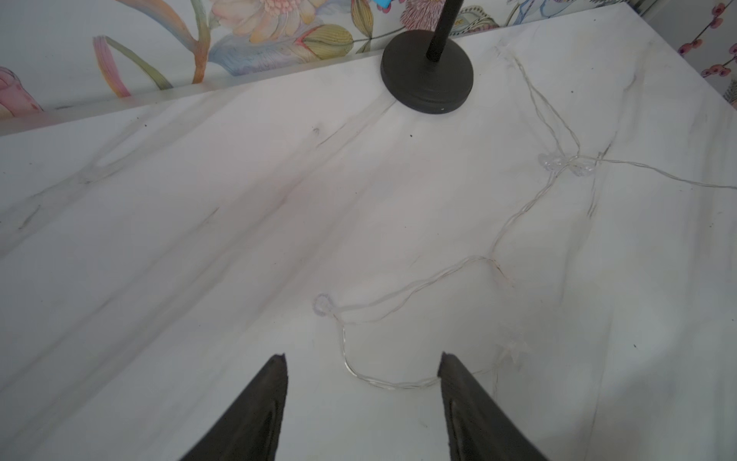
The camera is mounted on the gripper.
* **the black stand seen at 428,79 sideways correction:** 7.0 cm right
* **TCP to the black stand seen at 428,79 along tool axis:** 25.9 cm
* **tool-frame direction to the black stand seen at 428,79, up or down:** up
